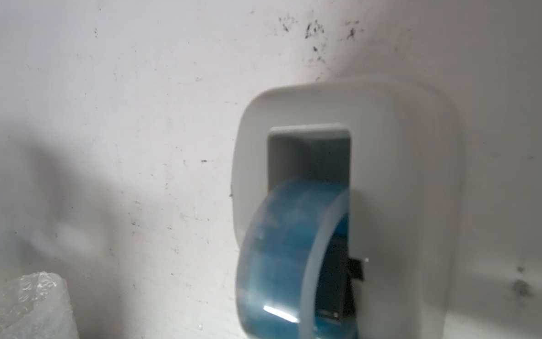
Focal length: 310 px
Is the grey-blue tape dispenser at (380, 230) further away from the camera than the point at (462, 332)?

No

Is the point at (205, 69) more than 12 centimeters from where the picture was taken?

Yes

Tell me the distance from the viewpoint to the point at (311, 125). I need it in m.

0.075

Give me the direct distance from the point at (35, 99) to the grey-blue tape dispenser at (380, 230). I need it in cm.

30.9

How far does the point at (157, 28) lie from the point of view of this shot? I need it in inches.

7.0

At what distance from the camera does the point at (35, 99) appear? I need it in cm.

27.2

